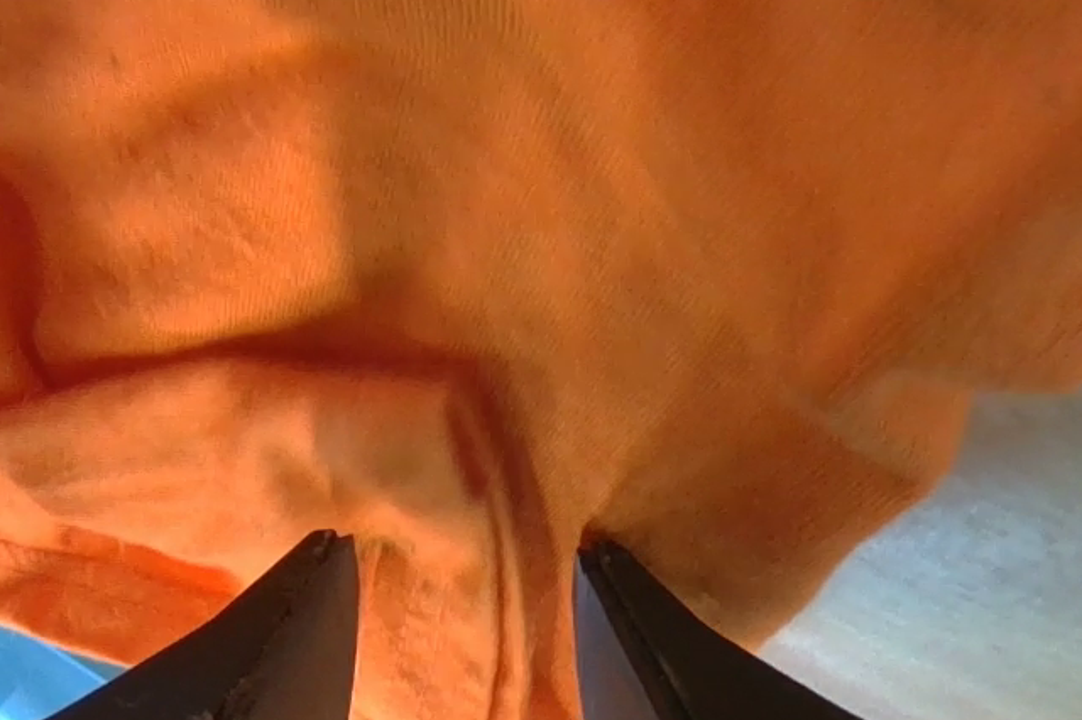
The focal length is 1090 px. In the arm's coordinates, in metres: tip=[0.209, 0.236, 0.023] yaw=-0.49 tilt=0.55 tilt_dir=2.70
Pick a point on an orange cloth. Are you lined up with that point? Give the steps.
Orange cloth: pixel (465, 191)
Going straight down, the gripper lands at: (458, 556)
Gap right in the picture: about -0.002 m
Gap up in the picture: about 0.058 m
Picture right, in the arm's axes = (cos(yaw), sin(yaw)) = (cos(-0.49), sin(-0.49)) = (0.882, -0.471)
Picture up, in the arm's axes = (-sin(yaw), cos(yaw)) = (0.471, 0.882)
Move = gap right * picture right + gap up * picture up = -0.002 * (0.882, -0.471) + 0.058 * (0.471, 0.882) = (0.026, 0.052) m
New position = tip + move = (0.209, 0.236) + (0.026, 0.052) = (0.235, 0.288) m
Distance to move = sqrt(0.026^2 + 0.052^2) = 0.058 m
Lined up (within 0.02 m)? 0.058 >= 0.02, so no
